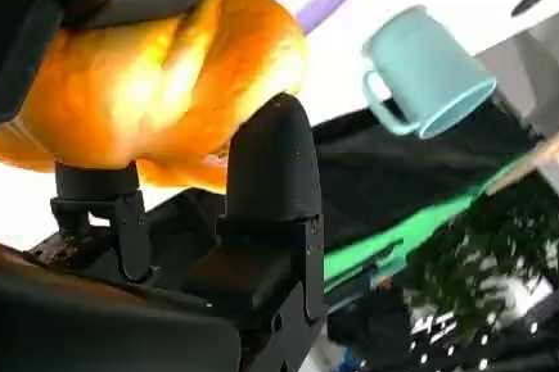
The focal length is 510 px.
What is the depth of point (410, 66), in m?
0.426
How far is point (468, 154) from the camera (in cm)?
99.5
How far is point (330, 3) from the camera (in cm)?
31.8
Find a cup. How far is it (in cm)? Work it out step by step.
Pixel: (422, 73)
Edge pixels: (372, 34), (459, 122)
Apparent size = √((459 − 372)² + (122 − 34)²) = 124 px
Real size ≈ 11.2 cm
Distance = focal length × real size / apparent size = 510 × 11.2 / 124 = 46.1 cm
